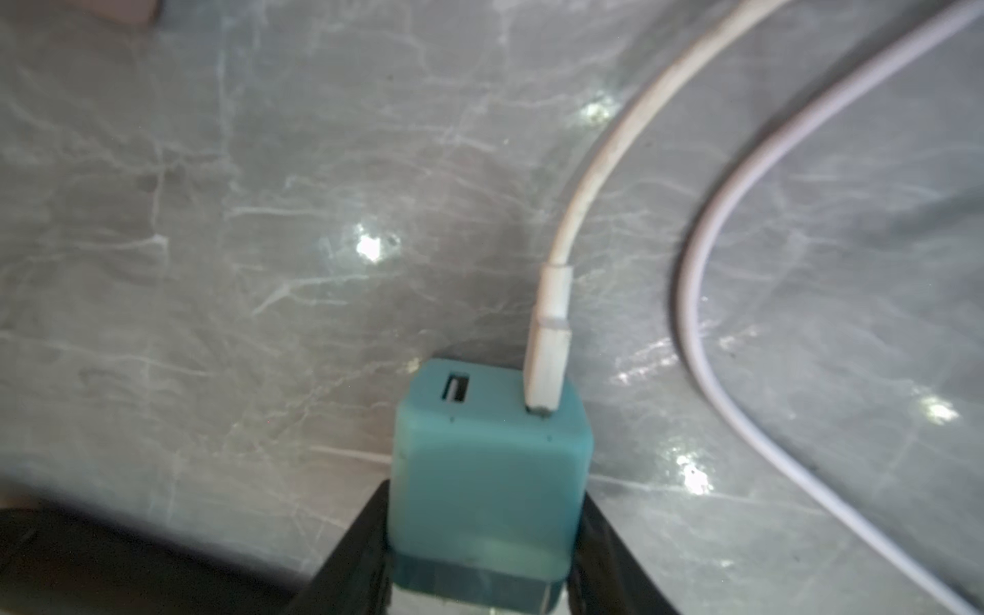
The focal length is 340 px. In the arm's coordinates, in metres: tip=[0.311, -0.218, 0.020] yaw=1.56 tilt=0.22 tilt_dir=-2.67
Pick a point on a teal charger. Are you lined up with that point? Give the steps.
Teal charger: pixel (490, 453)
Spot straight below the gripper: (482, 496)
Offset right in the picture: about 0.004 m
Offset up in the picture: about 0.030 m
Picture right, in the arm's axes = (cos(yaw), sin(yaw)) = (cos(1.56), sin(1.56)) = (0.011, 1.000)
Picture up, in the arm's axes = (-sin(yaw), cos(yaw)) = (-1.000, 0.011)
Move = offset right * picture right + offset up * picture up = 0.004 * (0.011, 1.000) + 0.030 * (-1.000, 0.011) = (-0.030, 0.004) m
New position = tip + move = (0.311, -0.218) + (-0.030, 0.004) = (0.281, -0.214) m
Length of the move = sqrt((-0.030)^2 + 0.004^2) = 0.030 m
Lined up (within 0.02 m)? 0.030 >= 0.02, so no
